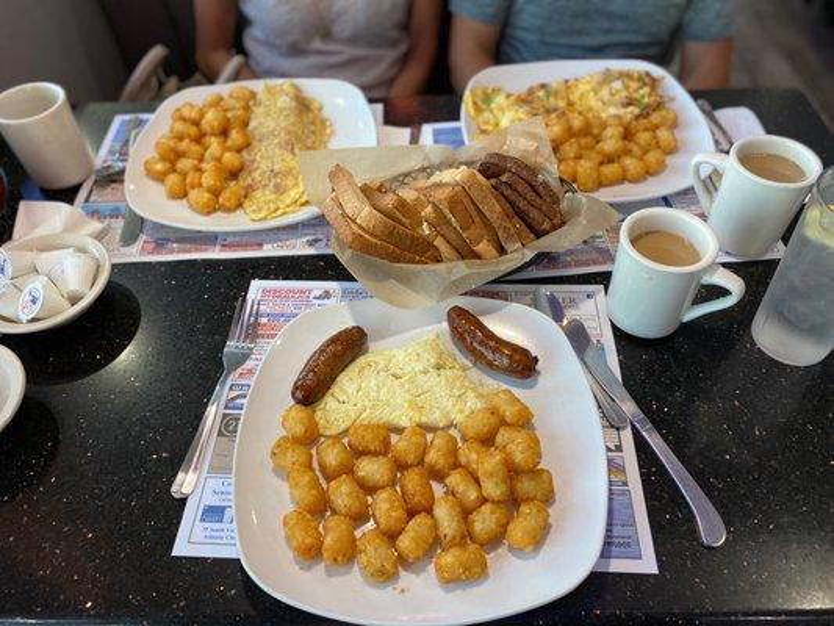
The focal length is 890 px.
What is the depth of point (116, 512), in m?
0.67
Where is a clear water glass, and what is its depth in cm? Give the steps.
Pixel: (803, 287)
Opposite edges: (787, 362), (828, 168)
Size in pixels = sqrt((828 - 787)**2 + (362 - 168)**2) = 198 px
Actual size ~ 15.7 cm
Distance = focal length * actual size / size in pixels = 890 * 15.7 / 198 = 70.6 cm
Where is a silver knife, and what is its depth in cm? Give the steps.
Pixel: (653, 438)
Opposite edges: (568, 321), (723, 542)
Size in pixels = sqrt((723 - 568)**2 + (542 - 321)**2) = 270 px
Actual size ~ 20.0 cm
Distance = focal length * actual size / size in pixels = 890 * 20.0 / 270 = 65.9 cm
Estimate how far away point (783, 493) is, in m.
0.66
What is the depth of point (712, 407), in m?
0.71
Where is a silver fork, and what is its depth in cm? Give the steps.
Pixel: (230, 365)
Opposite edges: (179, 496), (258, 302)
Size in pixels = sqrt((258 - 179)**2 + (496 - 302)**2) = 209 px
Actual size ~ 17.7 cm
Distance = focal length * actual size / size in pixels = 890 * 17.7 / 209 = 75.4 cm
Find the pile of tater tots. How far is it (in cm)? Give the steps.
Pixel: (409, 496)
Opposite edges: (293, 496), (553, 484)
Size in pixels = sqrt((553 - 293)**2 + (496 - 484)**2) = 260 px
Actual size ~ 18.8 cm
Distance = focal length * actual size / size in pixels = 890 * 18.8 / 260 = 64.4 cm
